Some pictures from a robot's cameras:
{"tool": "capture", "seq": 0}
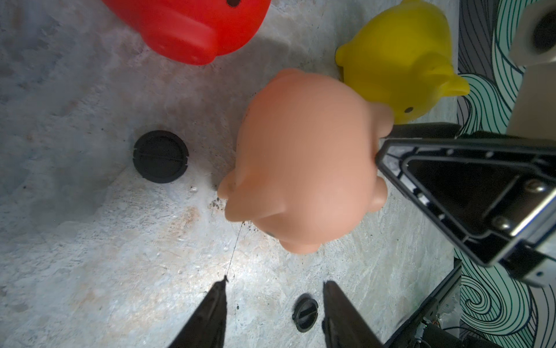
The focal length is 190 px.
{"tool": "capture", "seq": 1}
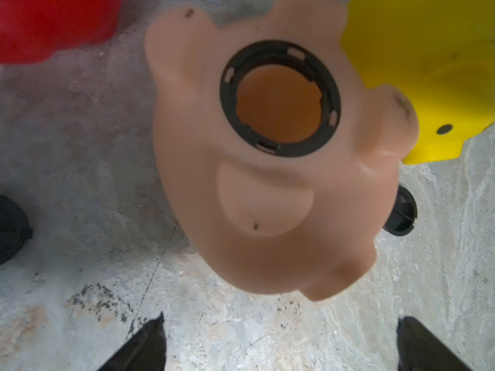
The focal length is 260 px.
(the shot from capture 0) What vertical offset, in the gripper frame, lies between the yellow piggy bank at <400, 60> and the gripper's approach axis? Up by 9.8 cm
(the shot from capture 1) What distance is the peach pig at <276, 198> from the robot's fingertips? ~4.4 cm
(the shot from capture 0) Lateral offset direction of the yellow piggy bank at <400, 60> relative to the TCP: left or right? Right
